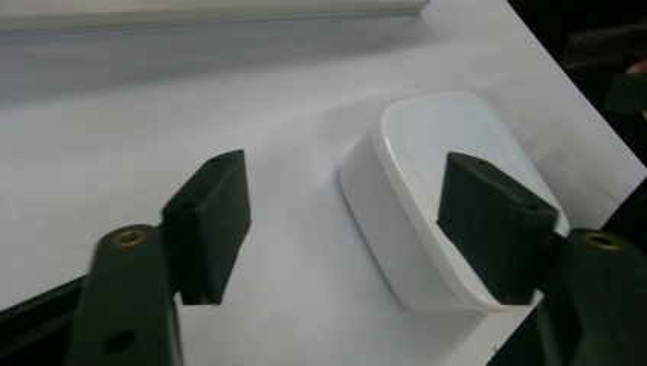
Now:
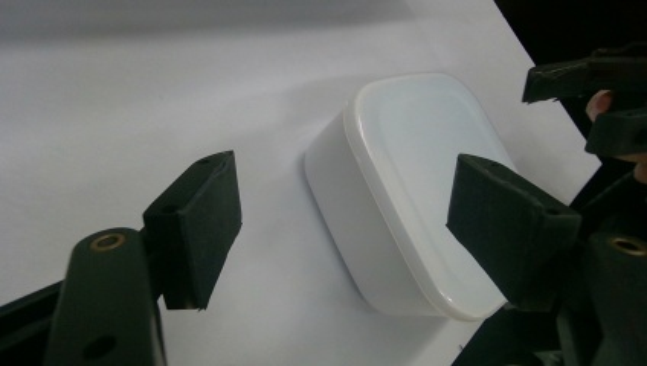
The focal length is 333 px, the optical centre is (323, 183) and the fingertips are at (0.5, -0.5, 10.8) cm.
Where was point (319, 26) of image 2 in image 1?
[349, 56]
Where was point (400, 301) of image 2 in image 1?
[431, 295]
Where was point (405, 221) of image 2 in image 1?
[429, 222]
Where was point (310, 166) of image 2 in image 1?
[345, 179]
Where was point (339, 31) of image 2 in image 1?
[367, 58]
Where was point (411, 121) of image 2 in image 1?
[433, 135]
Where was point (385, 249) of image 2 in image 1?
[413, 248]
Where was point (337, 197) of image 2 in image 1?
[370, 204]
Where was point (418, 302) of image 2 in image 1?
[448, 297]
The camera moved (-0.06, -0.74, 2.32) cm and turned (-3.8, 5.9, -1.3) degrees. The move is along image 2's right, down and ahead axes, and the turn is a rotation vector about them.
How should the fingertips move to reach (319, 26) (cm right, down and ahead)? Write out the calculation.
In image 1: (349, 56)
Lens distortion: small
With the camera's turn undone = (349, 56) rotated by (3.8, -5.9, 1.3) degrees = (318, 31)
Disparity in y = 31 - 26 = 5 px, too small to triangulate
Estimated depth ~ 25.9 cm
Right of the camera = (x - centre x) * depth / focal length = (319 - 323) * 25.9 / 333 = -0.3 cm
Down from the camera = (y - centre y) * depth / focal length = (26 - 183) * 25.9 / 333 = -12.2 cm
Offset = (right, down, depth) - fingertips = (-0.3, -12.2, 25.9) - (0.5, -0.5, 10.8) = (-0.8, -11.7, 15.1) cm
Would the fingertips close on that exact spot? no
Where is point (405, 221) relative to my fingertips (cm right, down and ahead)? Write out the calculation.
In image 1: (429, 222)
Lens distortion: small
With the camera's turn undone = (429, 222) rotated by (3.8, -5.9, 1.3) degrees = (391, 201)
Disparity in y = 201 - 221 = -20 px
Pixels from centre = 201 - 183 = 18 px
Depth = (focal length * move down - pixels from centre * move ahead) / disparity = (333 * (-0.74) - 18 * 2.32) / (-20) = (-246.42 - 41.76) / (-20) = -288.18 / (-20) = 14.4 cm
Right of the camera = (x - centre x) * depth / focal length = (405 - 323) * 14.4 / 333 = 3.5 cm
Down from the camera = (y - centre y) * depth / focal length = (221 - 183) * 14.4 / 333 = 1.6 cm
Offset = (right, down, depth) - fingertips = (3.5, 1.6, 14.4) - (0.5, -0.5, 10.8) = (3.0, 2.1, 3.6) cm
Would the fingertips close on that exact spot? no
